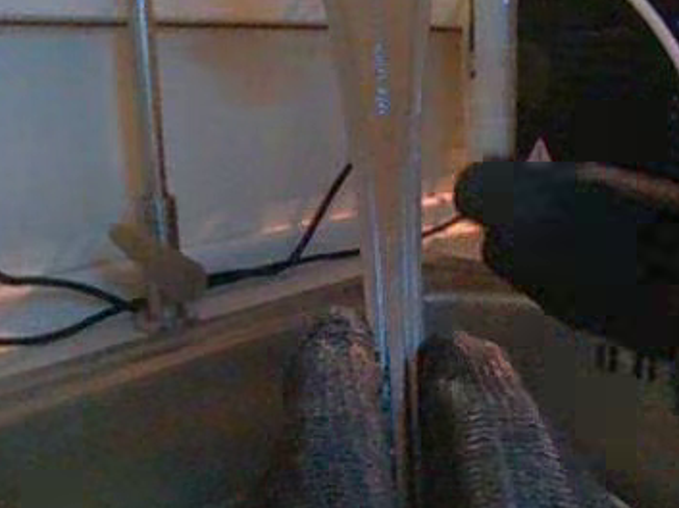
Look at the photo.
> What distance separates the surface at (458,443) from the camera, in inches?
2.9 in
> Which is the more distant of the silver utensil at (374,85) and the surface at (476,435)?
the silver utensil at (374,85)
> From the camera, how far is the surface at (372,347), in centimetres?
9.0 cm
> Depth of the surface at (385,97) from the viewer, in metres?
0.107 m
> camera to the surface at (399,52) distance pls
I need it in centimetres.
10.9 cm
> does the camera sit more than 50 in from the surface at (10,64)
no
